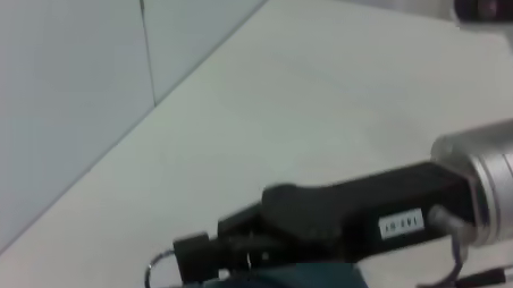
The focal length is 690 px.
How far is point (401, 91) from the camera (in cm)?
64.9
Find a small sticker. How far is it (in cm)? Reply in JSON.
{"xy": [410, 221], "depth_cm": 36.0}
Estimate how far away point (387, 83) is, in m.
0.660
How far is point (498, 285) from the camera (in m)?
0.473
